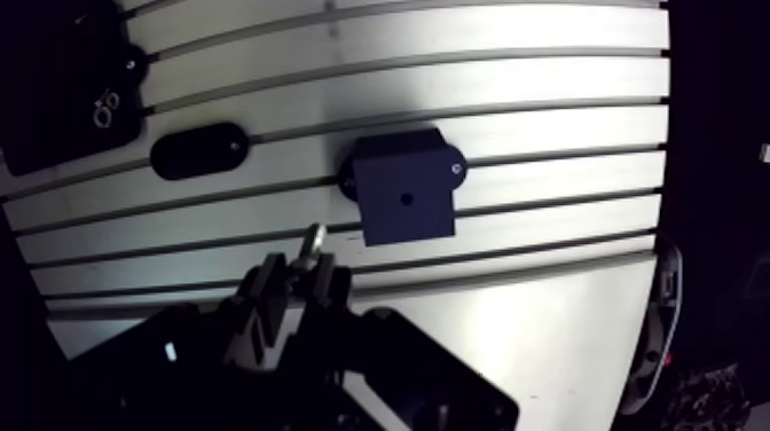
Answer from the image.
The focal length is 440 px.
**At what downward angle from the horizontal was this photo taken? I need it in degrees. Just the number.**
68

